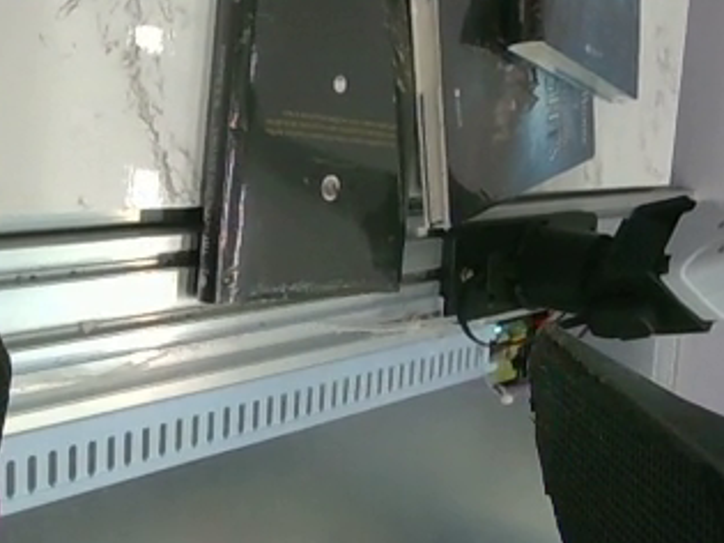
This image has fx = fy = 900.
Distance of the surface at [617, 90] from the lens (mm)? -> 662 mm.
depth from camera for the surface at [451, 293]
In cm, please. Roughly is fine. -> 64 cm.
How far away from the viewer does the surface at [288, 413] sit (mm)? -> 546 mm.
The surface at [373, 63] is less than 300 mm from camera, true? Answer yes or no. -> No.
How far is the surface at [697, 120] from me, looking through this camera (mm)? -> 911 mm.
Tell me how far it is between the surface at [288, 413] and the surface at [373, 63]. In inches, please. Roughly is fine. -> 8 in.
